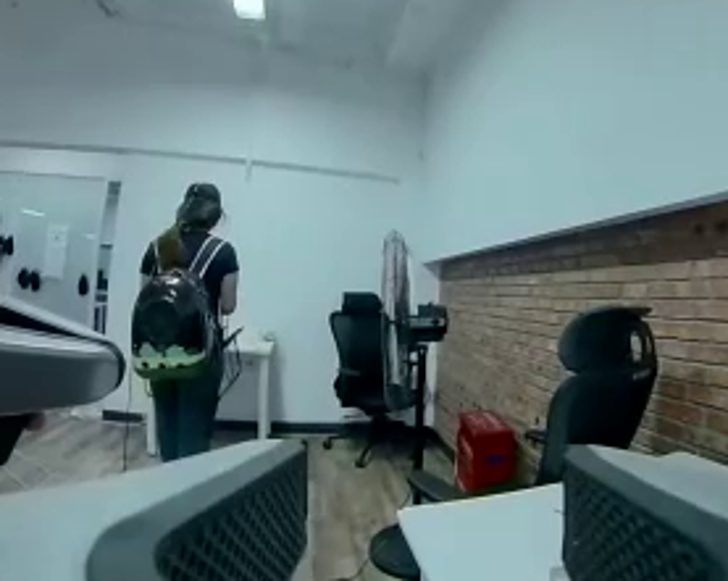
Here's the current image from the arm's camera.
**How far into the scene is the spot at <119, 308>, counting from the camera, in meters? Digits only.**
3.13

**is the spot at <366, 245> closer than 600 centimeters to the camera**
yes

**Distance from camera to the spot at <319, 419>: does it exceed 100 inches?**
yes

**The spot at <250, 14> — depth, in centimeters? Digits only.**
236

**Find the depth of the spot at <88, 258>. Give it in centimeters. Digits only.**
317

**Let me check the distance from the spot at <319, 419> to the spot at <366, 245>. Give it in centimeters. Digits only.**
147

